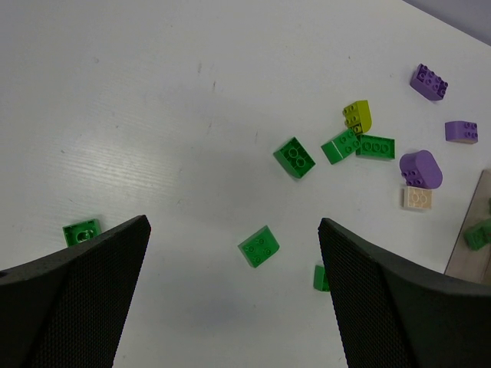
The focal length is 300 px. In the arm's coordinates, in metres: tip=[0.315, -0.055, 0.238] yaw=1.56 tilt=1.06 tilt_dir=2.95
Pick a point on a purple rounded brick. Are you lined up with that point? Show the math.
Purple rounded brick: pixel (420, 170)
Going straight down, the gripper lands at: (183, 225)
Error right in the image ≈ 0.341 m
Error up in the image ≈ 0.088 m
Image right, in the arm's axes = (cos(yaw), sin(yaw)) = (cos(1.56), sin(1.56)) = (0.011, 1.000)
Image up, in the arm's axes = (-sin(yaw), cos(yaw)) = (-1.000, 0.011)
Move = error right · image right + error up · image up = 0.341 · (0.011, 1.000) + 0.088 · (-1.000, 0.011) = (-0.084, 0.342) m
Goal = tip + move = (0.315, -0.055) + (-0.084, 0.342) = (0.231, 0.287) m
Length of the move = √((-0.084)² + 0.342²) = 0.352 m
Lined up (within 0.02 m)? 0.352 ≥ 0.02, so no
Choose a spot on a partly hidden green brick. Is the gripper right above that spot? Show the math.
Partly hidden green brick: pixel (261, 244)
Going straight down, the gripper lands at: (183, 225)
Error right in the image ≈ 0.095 m
Error up in the image ≈ -0.021 m
Image right, in the arm's axes = (cos(yaw), sin(yaw)) = (cos(1.56), sin(1.56)) = (0.011, 1.000)
Image up, in the arm's axes = (-sin(yaw), cos(yaw)) = (-1.000, 0.011)
Move = error right · image right + error up · image up = 0.095 · (0.011, 1.000) + (-0.021) · (-1.000, 0.011) = (0.022, 0.095) m
Goal = tip + move = (0.315, -0.055) + (0.022, 0.095) = (0.337, 0.040) m
Length of the move = √(0.022² + 0.095²) = 0.098 m
Lined up (within 0.02 m)? 0.098 ≥ 0.02, so no
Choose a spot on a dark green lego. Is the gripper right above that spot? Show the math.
Dark green lego: pixel (321, 284)
Going straight down, the gripper lands at: (183, 225)
Error right in the image ≈ 0.183 m
Error up in the image ≈ -0.073 m
Image right, in the arm's axes = (cos(yaw), sin(yaw)) = (cos(1.56), sin(1.56)) = (0.011, 1.000)
Image up, in the arm's axes = (-sin(yaw), cos(yaw)) = (-1.000, 0.011)
Move = error right · image right + error up · image up = 0.183 · (0.011, 1.000) + (-0.073) · (-1.000, 0.011) = (0.075, 0.182) m
Goal = tip + move = (0.315, -0.055) + (0.075, 0.182) = (0.390, 0.127) m
Length of the move = √(0.075² + 0.182²) = 0.197 m
Lined up (within 0.02 m)? 0.197 ≥ 0.02, so no
